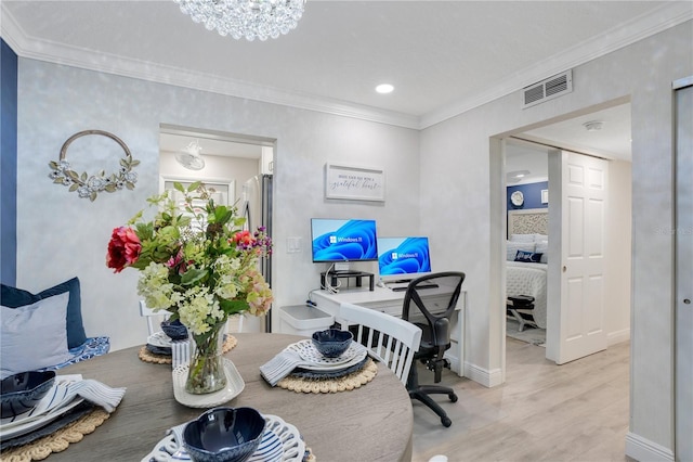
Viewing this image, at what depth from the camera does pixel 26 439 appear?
754 mm

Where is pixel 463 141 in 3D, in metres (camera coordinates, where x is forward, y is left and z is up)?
(3.08, -1.05, 0.80)

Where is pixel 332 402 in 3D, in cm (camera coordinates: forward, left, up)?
(97, 4, -48)

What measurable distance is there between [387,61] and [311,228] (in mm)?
1378

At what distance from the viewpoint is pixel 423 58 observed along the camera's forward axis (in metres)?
2.30

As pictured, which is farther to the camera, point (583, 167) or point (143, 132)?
point (583, 167)

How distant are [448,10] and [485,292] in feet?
6.75

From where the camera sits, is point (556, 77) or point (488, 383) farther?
point (488, 383)

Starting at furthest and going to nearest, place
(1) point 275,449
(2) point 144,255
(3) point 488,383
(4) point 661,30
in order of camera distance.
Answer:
(3) point 488,383 → (4) point 661,30 → (2) point 144,255 → (1) point 275,449

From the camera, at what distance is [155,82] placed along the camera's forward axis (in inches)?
96.5

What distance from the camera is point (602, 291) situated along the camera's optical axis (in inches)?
149

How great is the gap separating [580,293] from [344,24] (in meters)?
3.43

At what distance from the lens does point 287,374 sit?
110 centimetres

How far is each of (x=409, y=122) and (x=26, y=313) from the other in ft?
10.6

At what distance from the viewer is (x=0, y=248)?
188 centimetres

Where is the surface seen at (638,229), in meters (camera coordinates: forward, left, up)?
(1.92, -1.62, 0.01)

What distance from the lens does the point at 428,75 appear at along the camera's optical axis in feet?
8.41

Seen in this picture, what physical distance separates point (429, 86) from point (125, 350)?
2634 mm

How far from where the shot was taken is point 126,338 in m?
2.38

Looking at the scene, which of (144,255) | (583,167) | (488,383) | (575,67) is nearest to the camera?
(144,255)

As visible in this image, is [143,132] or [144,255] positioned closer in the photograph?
[144,255]

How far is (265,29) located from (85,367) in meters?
1.49

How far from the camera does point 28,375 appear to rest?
0.89 meters
